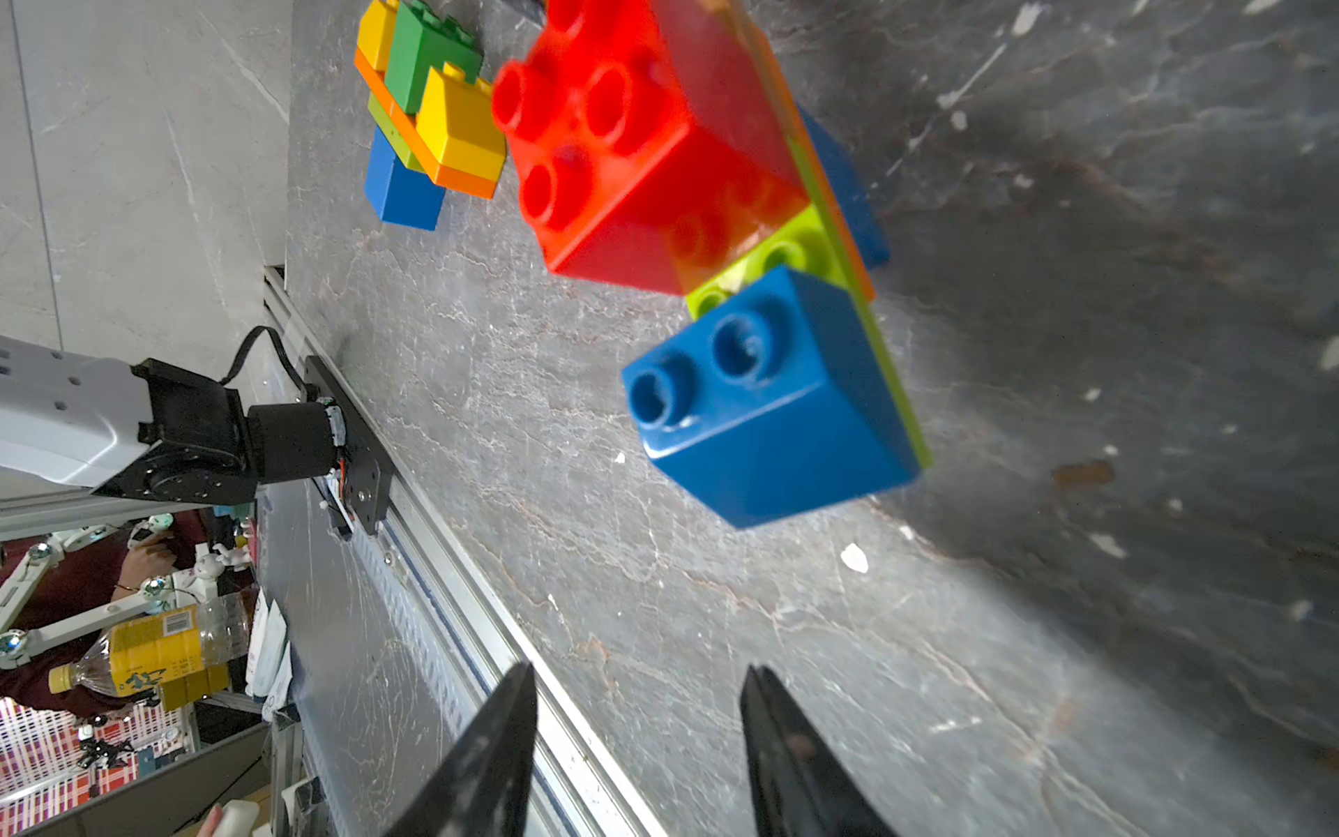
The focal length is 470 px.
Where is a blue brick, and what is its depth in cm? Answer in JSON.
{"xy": [760, 402], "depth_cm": 6.3}
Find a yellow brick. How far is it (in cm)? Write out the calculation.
Position in the image: (457, 129)
Opposite edges: (451, 167), (477, 81)
Size in pixels = √((477 - 451)² + (167 - 81)²) = 90 px
Physical size ≈ 4.1 cm
Depth = focal length × physical size / size in pixels = 470 × 4.1 / 90 = 21.4 cm
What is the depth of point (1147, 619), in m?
0.10
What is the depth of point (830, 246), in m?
0.08
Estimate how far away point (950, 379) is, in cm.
12.3
